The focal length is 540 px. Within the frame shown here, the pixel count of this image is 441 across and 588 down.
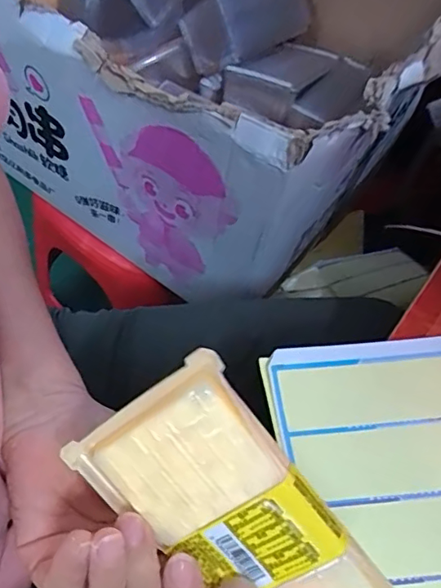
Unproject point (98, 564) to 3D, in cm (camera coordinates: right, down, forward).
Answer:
(-4.8, 10.5, 19.5)

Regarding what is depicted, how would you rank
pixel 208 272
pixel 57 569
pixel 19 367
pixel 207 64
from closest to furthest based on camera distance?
pixel 57 569 → pixel 19 367 → pixel 208 272 → pixel 207 64

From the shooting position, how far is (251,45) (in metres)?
0.744

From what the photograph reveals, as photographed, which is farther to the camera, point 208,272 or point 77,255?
point 77,255

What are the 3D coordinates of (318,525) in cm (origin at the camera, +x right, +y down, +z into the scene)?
(3.8, 9.3, 21.6)

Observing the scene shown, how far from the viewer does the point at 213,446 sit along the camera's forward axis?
0.211 meters

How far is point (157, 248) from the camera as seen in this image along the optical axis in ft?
2.111

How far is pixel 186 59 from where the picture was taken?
726 millimetres

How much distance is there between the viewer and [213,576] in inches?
8.93

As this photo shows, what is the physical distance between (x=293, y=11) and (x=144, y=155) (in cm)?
33.2

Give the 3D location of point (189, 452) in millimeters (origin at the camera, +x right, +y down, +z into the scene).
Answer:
(-14, 64, 213)

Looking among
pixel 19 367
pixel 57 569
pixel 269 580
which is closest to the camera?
pixel 57 569

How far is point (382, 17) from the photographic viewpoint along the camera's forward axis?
0.779m

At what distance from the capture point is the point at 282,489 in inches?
8.41

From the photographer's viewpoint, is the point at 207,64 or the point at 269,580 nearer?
the point at 269,580

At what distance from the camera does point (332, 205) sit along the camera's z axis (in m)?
0.639

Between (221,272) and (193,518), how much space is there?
395 mm

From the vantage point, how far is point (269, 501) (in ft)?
0.703

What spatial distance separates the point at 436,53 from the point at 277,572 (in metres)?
0.483

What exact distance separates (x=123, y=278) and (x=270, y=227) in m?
0.290

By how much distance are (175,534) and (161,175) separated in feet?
1.254

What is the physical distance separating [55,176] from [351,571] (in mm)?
577
